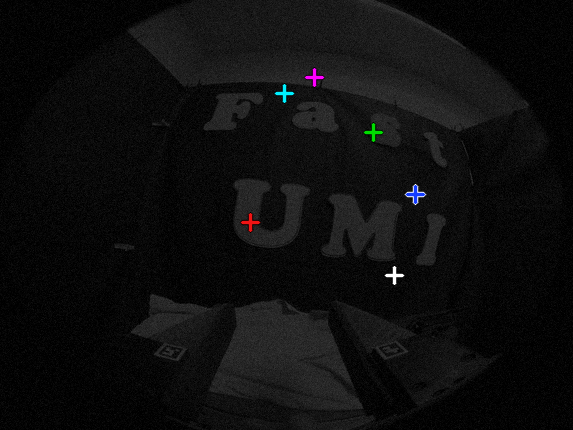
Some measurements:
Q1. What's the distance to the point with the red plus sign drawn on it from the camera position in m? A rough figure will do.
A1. 0.81 metres

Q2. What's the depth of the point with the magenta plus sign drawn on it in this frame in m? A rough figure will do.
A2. 0.91 metres

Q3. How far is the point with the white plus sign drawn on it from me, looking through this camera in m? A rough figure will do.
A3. 0.79 metres

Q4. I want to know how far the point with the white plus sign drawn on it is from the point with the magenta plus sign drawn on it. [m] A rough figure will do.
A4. 1.35 metres

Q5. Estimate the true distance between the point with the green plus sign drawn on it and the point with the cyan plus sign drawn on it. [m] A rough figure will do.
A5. 0.54 metres

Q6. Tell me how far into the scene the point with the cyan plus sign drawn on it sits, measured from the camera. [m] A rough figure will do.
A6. 0.89 metres

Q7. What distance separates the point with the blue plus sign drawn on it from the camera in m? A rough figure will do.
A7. 0.83 metres

